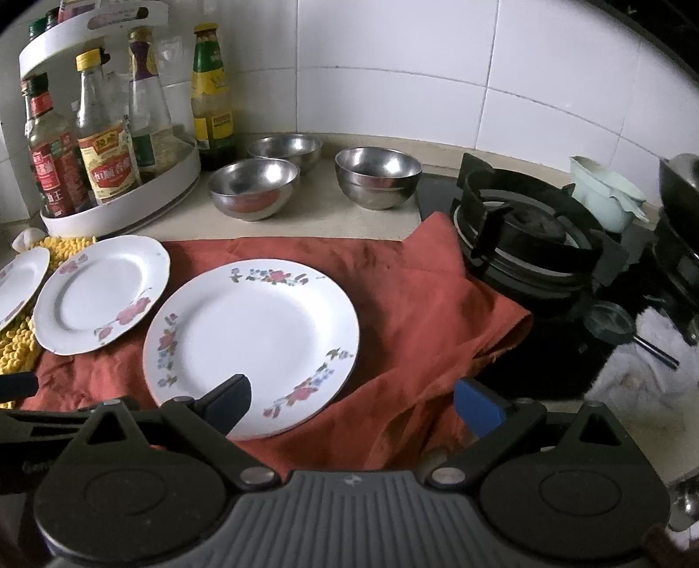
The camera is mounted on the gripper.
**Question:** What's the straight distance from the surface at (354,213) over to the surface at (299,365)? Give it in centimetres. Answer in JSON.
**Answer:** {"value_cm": 23.2}

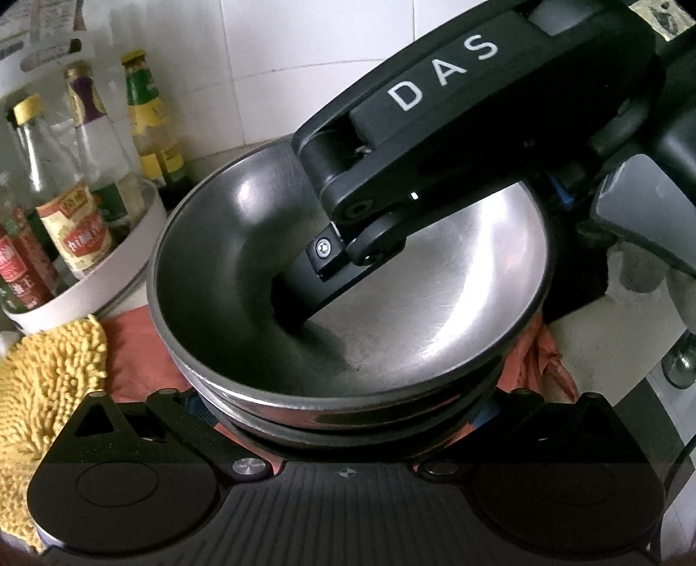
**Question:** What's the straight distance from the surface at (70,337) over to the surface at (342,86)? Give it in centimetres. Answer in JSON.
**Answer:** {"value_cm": 52.6}

